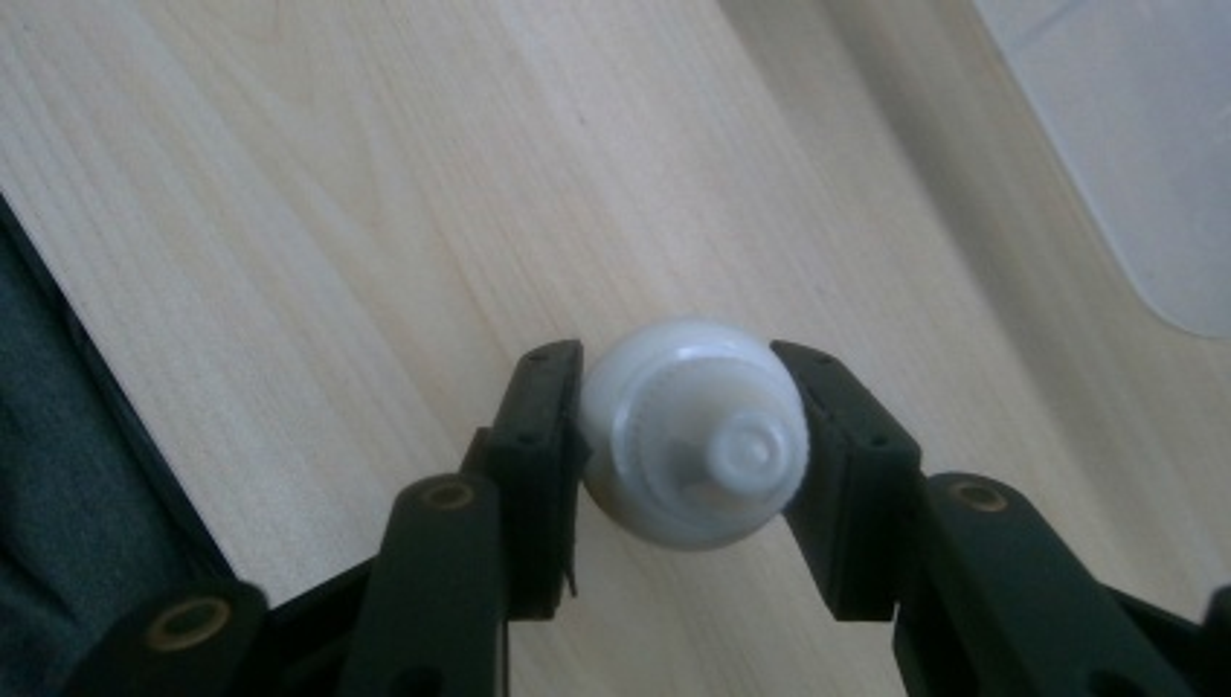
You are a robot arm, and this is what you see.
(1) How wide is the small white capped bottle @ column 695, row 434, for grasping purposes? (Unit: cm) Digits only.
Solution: 2.8
